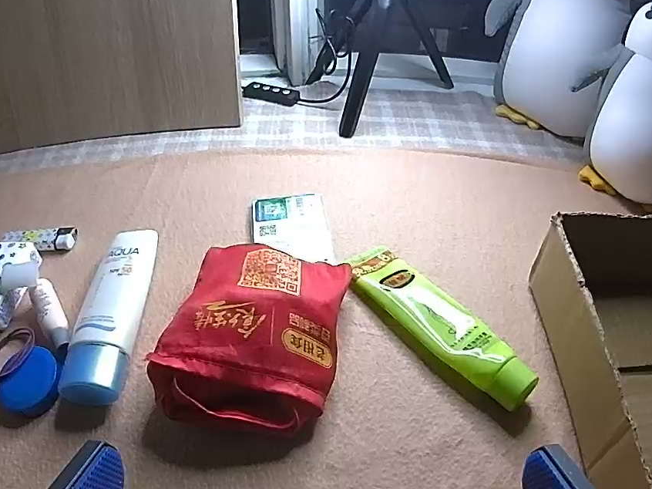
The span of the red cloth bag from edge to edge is 97 millimeters.
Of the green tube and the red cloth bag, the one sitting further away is the green tube.
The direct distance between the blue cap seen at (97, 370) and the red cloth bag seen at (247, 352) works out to 94 millimeters.
